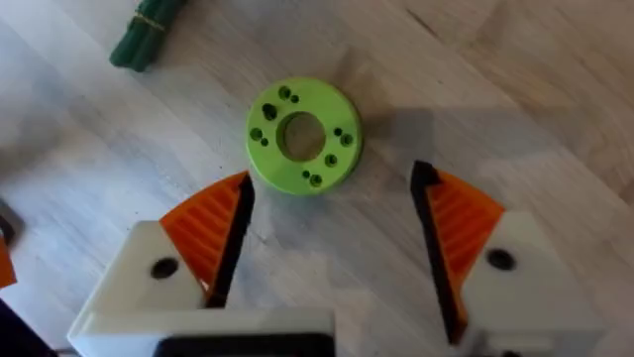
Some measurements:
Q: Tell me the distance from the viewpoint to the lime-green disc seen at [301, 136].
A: 29.9 cm
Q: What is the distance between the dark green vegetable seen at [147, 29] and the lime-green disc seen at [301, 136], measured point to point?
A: 15.3 cm
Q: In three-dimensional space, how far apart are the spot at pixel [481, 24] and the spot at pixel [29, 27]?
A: 39.6 cm
